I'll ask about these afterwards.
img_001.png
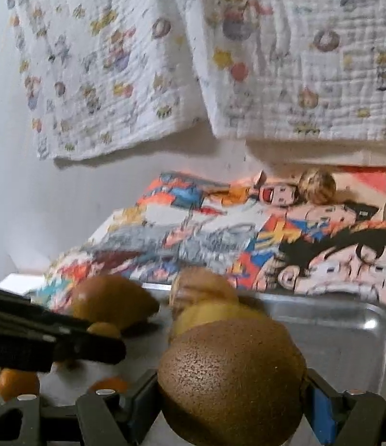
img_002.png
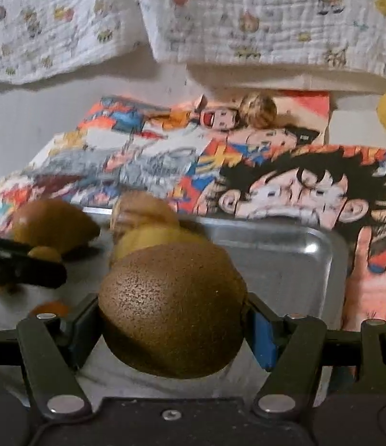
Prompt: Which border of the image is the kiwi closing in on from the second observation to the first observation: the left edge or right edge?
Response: right edge

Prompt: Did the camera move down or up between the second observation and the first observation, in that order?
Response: up

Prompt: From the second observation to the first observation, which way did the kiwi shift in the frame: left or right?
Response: right

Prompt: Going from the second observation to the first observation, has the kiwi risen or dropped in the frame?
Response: dropped

